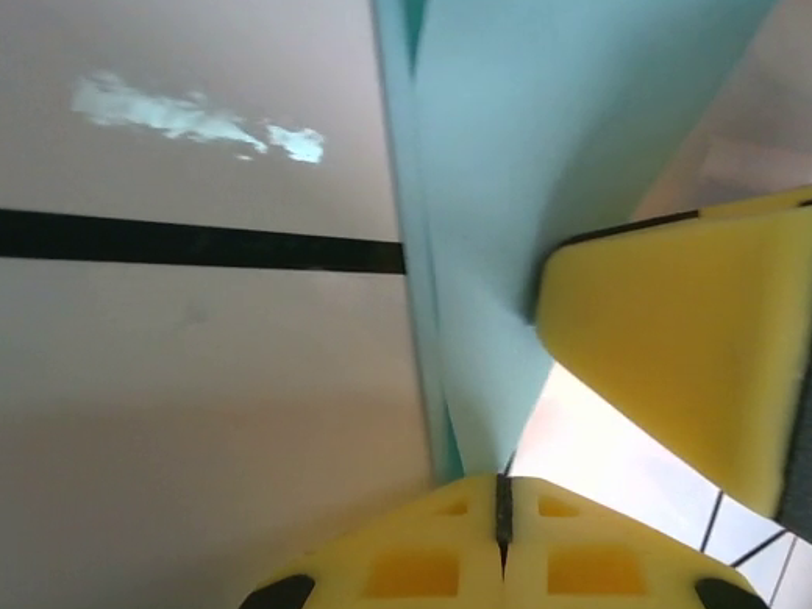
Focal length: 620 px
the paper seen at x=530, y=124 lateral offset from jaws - right 0.3 cm
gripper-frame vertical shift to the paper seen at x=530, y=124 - up 5.4 cm
